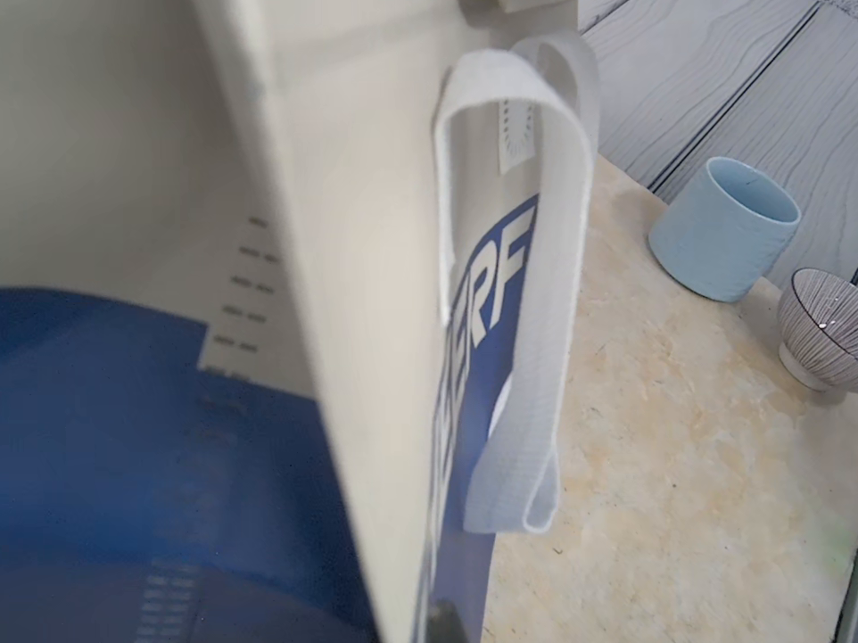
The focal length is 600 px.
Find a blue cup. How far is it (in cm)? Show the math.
Location: (723, 229)
Edges: (681, 285), (766, 174)
Size in the image = √((766 - 681)² + (285 - 174)²) = 140 px
Physical size ≈ 12.5 cm
Depth = focal length · physical size / size in the image = 600 · 12.5 / 140 = 53.6 cm
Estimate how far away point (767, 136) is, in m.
0.61
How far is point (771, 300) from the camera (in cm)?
58.3
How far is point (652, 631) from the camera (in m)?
0.31
